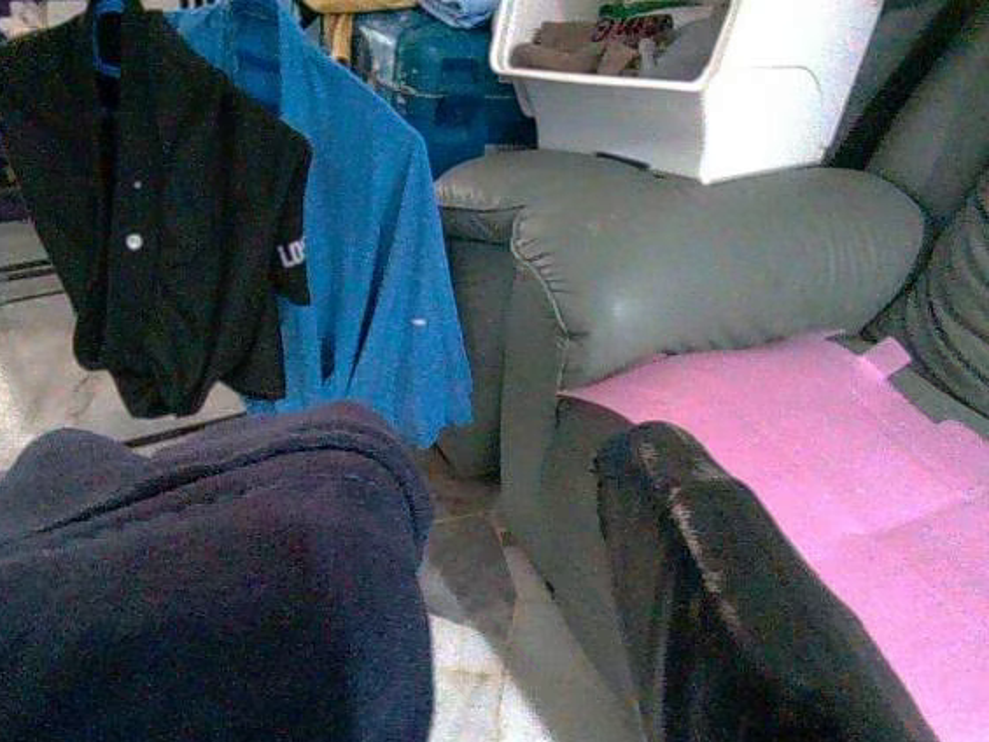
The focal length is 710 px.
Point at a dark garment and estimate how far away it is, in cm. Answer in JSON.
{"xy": [167, 202], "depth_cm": 70.0}
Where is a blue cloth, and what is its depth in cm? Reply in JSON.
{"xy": [377, 342], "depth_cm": 82.8}
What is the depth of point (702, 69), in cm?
87.2
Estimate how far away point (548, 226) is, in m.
0.818
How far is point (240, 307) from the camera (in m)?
0.748
